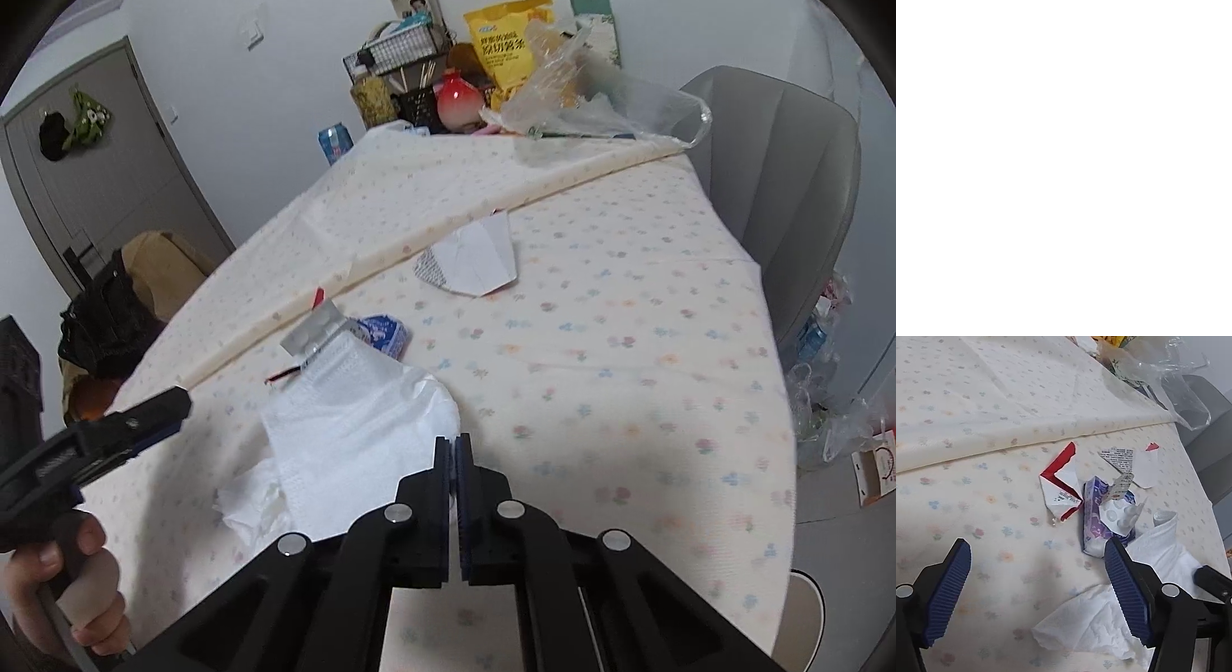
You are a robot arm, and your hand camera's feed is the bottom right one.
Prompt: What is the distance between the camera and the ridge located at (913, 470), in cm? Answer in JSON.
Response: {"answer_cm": 16.1}

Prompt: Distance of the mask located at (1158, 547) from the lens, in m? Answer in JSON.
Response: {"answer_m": 0.204}

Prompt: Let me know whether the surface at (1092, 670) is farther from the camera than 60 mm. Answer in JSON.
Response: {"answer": true}

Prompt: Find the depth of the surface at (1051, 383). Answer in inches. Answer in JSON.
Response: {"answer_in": 13.8}

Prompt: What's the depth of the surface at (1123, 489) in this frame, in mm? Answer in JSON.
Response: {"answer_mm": 201}

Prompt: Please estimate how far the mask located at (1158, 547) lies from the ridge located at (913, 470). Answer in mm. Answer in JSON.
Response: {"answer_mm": 207}

